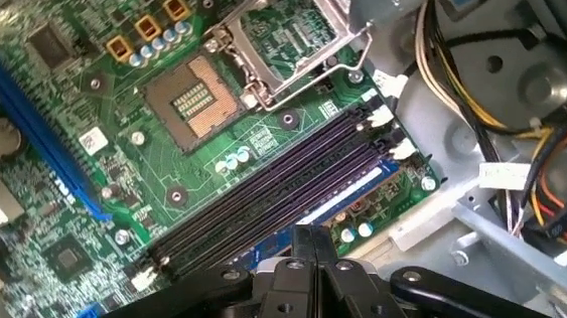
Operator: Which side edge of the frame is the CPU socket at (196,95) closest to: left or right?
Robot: left
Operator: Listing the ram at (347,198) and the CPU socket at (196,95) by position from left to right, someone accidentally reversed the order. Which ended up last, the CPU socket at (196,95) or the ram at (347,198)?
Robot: the CPU socket
